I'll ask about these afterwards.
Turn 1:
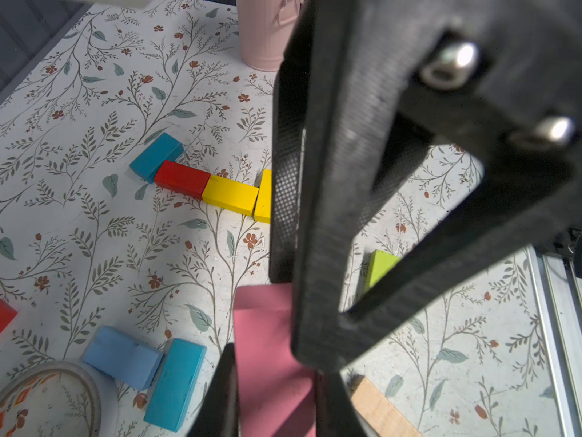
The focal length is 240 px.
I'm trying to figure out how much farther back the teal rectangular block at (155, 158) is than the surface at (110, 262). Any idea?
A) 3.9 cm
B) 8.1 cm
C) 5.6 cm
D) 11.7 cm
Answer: A) 3.9 cm
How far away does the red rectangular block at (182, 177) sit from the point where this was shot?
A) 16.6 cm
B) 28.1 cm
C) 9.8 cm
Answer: B) 28.1 cm
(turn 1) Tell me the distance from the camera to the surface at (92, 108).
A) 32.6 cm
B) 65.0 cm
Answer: A) 32.6 cm
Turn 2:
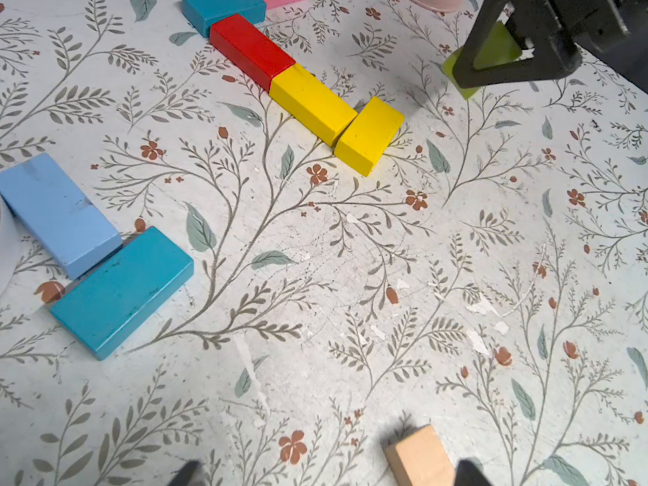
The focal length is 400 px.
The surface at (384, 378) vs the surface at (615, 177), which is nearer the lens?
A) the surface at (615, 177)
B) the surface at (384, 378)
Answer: B) the surface at (384, 378)
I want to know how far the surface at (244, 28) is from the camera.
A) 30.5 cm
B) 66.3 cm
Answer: A) 30.5 cm
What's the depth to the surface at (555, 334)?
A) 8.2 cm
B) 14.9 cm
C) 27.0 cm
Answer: C) 27.0 cm
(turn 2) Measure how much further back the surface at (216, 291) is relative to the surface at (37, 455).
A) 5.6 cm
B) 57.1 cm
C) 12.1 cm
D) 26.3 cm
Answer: A) 5.6 cm
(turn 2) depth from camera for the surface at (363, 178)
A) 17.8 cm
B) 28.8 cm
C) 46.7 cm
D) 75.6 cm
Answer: B) 28.8 cm
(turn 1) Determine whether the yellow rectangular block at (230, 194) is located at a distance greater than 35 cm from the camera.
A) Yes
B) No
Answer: B) No
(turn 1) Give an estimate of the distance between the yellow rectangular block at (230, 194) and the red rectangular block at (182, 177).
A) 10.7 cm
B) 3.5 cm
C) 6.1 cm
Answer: C) 6.1 cm
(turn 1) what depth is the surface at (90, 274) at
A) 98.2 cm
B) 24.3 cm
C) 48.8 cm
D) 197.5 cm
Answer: B) 24.3 cm
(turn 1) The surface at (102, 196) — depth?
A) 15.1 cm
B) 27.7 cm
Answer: B) 27.7 cm
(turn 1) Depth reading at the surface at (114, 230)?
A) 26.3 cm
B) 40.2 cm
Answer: A) 26.3 cm
